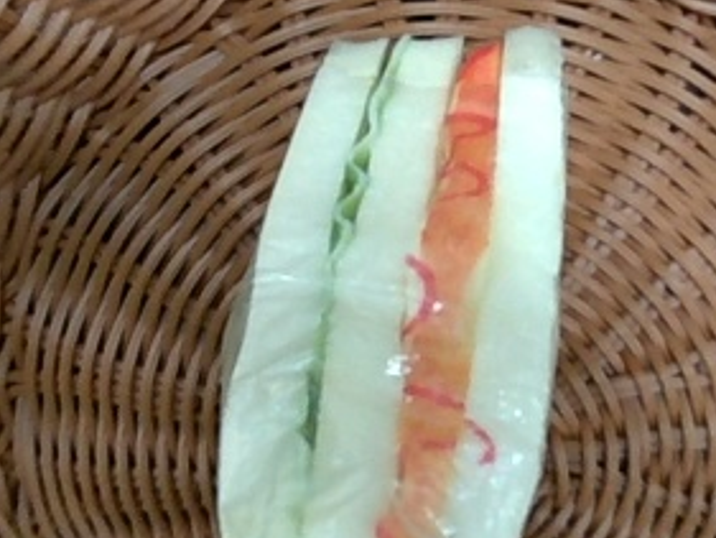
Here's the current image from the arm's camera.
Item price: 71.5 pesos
Is distance camera to the wrapped triangular sandwich at (401,460) smaller than 21 centimetres? Reply YES or NO.
YES
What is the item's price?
71.5 pesos
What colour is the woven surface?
Brown
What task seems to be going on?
Possibly picking or placing a sandwich
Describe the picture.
A plastic-wrapped sandwich with green and orange-red fillings between pale bread slices lies on a brown woven wicker surface.
